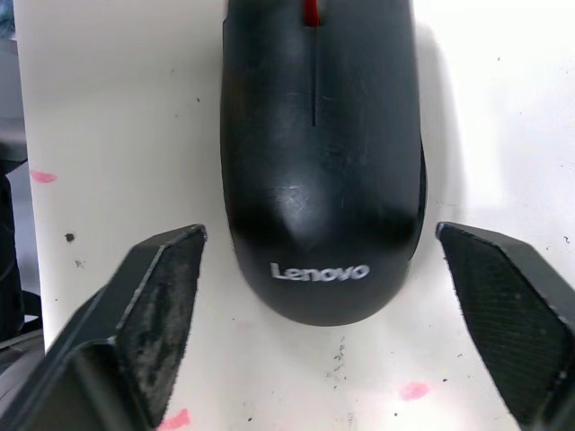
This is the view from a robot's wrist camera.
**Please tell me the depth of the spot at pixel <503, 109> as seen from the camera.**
Approx. 5.1 in

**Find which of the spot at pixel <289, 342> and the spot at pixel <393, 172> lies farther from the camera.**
The spot at pixel <289, 342>

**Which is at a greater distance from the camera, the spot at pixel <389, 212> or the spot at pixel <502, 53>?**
The spot at pixel <502, 53>

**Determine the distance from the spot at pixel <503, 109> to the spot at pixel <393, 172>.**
Approx. 2.5 in

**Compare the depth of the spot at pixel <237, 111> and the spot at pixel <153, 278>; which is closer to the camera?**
The spot at pixel <153, 278>

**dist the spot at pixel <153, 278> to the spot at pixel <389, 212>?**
Approx. 2.4 in

